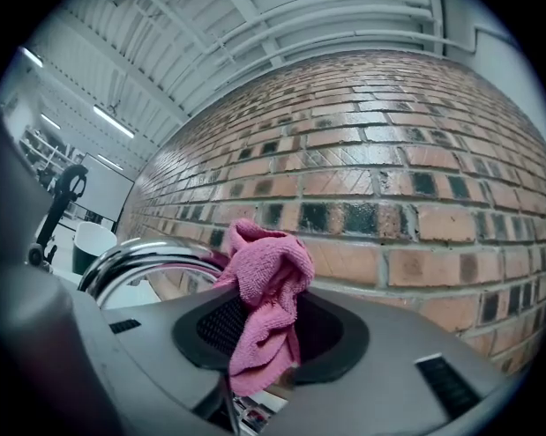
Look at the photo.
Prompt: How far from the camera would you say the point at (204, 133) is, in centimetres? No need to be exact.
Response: Roughly 65 centimetres from the viewpoint.

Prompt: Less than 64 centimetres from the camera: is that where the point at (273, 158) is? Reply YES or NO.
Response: YES

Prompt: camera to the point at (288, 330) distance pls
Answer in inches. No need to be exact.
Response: Maybe 3 inches.

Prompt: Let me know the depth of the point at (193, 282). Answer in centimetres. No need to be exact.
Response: Maybe 26 centimetres.

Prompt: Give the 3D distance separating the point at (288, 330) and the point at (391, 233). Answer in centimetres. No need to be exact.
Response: About 17 centimetres apart.

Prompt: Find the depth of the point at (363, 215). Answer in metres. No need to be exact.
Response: I'd say 0.16 metres.

